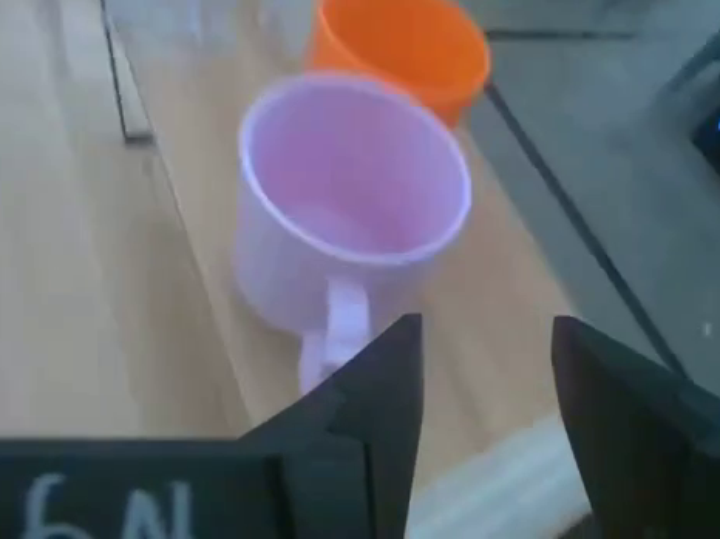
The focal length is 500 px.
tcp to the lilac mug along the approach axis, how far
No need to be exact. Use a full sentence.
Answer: Depth-wise, along the approach, the lilac mug lies in front of the fingers by 137 millimeters.
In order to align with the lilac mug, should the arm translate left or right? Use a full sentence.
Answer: Aligning the TCP with the lilac mug requires a shift to the left.
